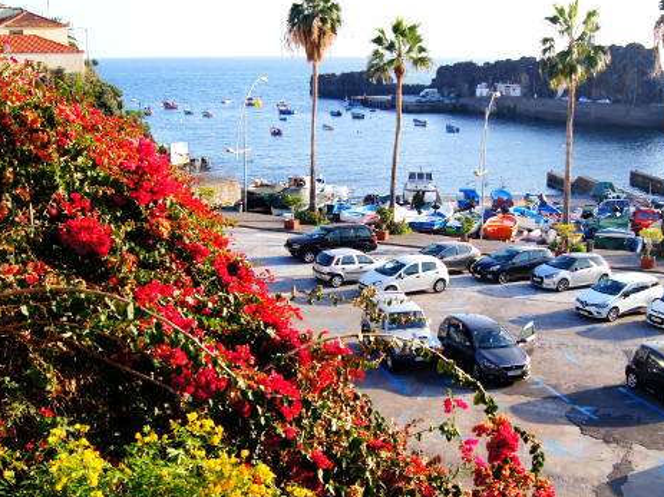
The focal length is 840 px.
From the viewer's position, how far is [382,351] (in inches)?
388

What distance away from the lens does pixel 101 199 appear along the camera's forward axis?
9683 millimetres

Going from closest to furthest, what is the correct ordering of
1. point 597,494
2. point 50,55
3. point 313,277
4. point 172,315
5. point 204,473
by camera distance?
1. point 204,473
2. point 172,315
3. point 597,494
4. point 313,277
5. point 50,55

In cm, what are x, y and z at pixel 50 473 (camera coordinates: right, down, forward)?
(-199, 160, 607)

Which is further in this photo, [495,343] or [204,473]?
[495,343]

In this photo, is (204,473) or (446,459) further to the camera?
(446,459)

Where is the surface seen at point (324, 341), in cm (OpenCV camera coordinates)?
(-7, 102, 920)

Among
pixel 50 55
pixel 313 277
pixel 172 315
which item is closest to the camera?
pixel 172 315

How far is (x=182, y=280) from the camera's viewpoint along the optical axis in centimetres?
960

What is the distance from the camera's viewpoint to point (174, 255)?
9.94m

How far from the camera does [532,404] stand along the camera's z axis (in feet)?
68.1

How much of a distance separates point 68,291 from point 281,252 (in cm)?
2957

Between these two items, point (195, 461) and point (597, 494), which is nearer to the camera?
point (195, 461)

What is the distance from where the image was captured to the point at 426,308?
94.4ft

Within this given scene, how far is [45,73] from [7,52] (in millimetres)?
1295

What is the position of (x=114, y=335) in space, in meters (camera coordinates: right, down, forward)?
(-2.04, 0.83, 8.03)

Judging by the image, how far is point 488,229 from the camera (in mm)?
49604

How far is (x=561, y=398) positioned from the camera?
69.4 feet

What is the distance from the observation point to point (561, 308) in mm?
29251

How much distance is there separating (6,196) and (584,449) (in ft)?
46.2

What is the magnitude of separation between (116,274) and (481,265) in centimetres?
2521

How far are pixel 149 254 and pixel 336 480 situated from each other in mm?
3295

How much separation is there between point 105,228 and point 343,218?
40067mm
